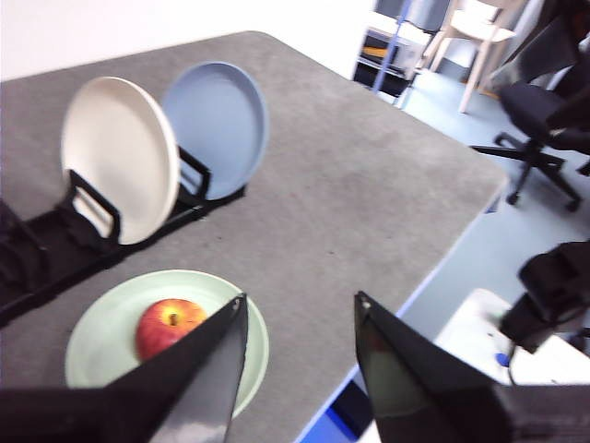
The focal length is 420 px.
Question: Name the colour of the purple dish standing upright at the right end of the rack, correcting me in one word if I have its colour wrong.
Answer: Blue

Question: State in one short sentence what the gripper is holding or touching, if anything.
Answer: The gripper doesn't appear to be holding anything.

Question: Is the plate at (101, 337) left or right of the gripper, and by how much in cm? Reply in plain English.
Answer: Relative to the jaws, the side-to-side position of the plate at (101, 337) is 21.5 centimetres to the left.

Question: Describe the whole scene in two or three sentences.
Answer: A grey tabletop holds a black rack with upright dishes and, in front of it, a pale green plate with a piece of fruit on it. Dark gripper fingers reach in from the bottom edge. Beyond the table are a light floor, a pale wooden chair and a dark wheeled chair.

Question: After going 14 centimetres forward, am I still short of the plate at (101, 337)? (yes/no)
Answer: Yes.

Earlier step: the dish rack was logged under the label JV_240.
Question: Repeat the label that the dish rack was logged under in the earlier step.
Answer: JV_240

